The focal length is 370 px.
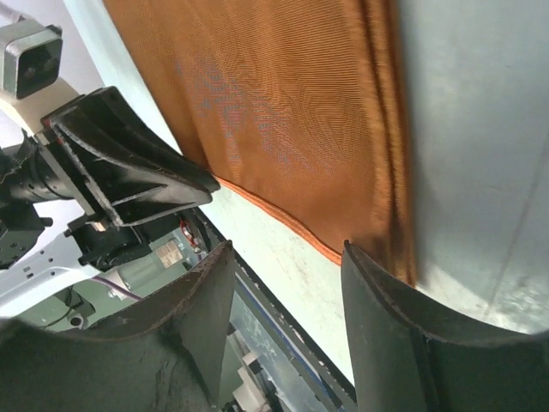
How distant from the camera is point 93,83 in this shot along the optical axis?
2.346 feet

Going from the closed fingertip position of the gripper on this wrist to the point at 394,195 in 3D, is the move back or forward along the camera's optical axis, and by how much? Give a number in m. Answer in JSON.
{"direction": "back", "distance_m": 0.026}

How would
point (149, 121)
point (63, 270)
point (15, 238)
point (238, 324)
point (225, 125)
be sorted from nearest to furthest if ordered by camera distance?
1. point (225, 125)
2. point (15, 238)
3. point (149, 121)
4. point (63, 270)
5. point (238, 324)

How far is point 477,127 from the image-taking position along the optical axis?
0.087 m

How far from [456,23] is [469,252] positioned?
6.7 centimetres

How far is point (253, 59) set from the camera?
0.532ft

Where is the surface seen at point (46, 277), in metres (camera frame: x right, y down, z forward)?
(-0.296, 0.093, 0.492)

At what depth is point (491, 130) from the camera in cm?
8.5

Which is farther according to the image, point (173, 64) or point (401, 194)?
point (173, 64)

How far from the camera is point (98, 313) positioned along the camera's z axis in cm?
101.2

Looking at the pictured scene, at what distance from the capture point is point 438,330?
6.6cm

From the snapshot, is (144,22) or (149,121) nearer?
(144,22)

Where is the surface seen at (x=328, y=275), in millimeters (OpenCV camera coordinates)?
(33, 41, 220)

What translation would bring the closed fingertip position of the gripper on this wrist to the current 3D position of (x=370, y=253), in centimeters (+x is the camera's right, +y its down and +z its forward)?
(3.5, 0.3, 0.3)

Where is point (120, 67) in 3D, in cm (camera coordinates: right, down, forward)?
(-18.2, -16.4, 44.4)

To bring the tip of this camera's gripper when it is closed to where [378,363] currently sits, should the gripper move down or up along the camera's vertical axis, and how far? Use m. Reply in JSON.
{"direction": "down", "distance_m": 0.020}

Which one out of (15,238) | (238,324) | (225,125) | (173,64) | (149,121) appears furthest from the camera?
(238,324)

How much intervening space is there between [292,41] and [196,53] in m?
0.103

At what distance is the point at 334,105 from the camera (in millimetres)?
128

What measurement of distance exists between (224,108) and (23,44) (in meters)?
0.151

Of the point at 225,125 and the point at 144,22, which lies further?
the point at 144,22

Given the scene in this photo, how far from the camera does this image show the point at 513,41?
7.1 cm

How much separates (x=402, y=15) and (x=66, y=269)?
526 millimetres

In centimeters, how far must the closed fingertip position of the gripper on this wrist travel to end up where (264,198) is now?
8.4

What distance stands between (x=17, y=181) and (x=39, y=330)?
0.345 m

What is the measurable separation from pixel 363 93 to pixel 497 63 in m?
0.042

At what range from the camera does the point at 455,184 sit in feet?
0.336
